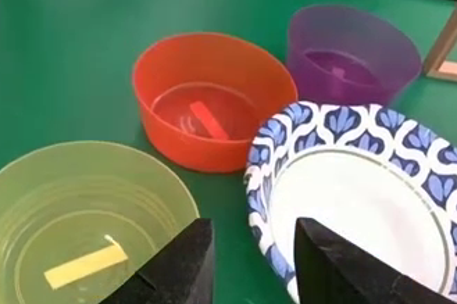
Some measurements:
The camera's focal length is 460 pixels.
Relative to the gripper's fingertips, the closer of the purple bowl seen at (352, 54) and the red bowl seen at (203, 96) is the red bowl.
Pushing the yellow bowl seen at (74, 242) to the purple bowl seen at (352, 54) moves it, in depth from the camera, farther
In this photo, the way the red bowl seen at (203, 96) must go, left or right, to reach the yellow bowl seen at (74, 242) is left.
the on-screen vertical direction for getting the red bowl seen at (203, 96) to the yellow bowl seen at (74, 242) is down
